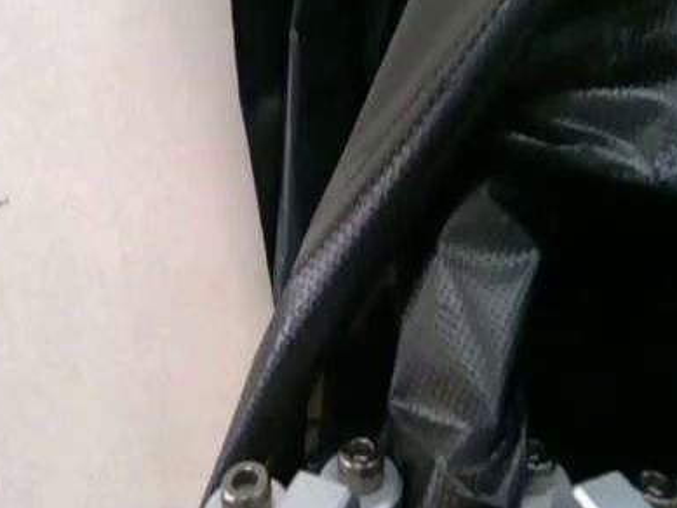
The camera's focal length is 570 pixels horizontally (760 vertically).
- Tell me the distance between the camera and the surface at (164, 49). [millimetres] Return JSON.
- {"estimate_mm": 354}
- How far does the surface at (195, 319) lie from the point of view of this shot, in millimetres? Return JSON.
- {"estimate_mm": 361}
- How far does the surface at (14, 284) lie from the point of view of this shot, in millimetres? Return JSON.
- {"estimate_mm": 340}
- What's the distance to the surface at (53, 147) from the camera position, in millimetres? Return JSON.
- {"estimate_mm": 343}
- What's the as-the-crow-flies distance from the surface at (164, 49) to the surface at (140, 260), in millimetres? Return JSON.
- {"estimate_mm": 97}
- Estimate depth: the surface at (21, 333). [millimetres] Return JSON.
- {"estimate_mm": 342}
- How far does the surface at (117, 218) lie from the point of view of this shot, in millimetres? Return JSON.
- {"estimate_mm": 351}
